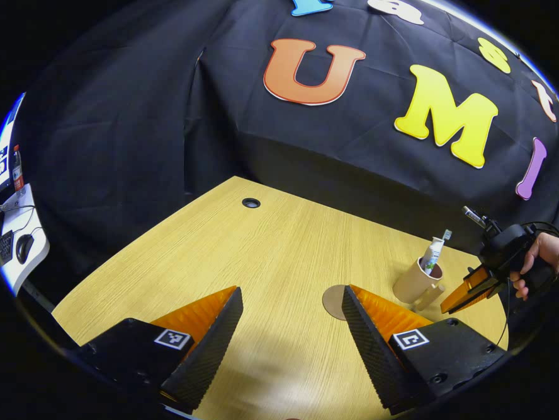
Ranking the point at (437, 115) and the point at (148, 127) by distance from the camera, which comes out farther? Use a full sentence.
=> When the point at (437, 115) and the point at (148, 127) are compared by camera distance, the farther is the point at (148, 127).
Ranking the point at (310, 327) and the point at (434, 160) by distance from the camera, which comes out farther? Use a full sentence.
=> When the point at (310, 327) and the point at (434, 160) are compared by camera distance, the farther is the point at (434, 160).
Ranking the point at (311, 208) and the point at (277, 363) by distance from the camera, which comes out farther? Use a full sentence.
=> When the point at (311, 208) and the point at (277, 363) are compared by camera distance, the farther is the point at (311, 208).
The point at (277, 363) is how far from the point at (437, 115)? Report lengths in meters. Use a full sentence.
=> The vector from the point at (437, 115) to the point at (277, 363) has a length of 0.767 m.
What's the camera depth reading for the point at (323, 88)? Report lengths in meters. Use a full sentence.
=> The distance from the camera to the point at (323, 88) comes out to 0.488 m.
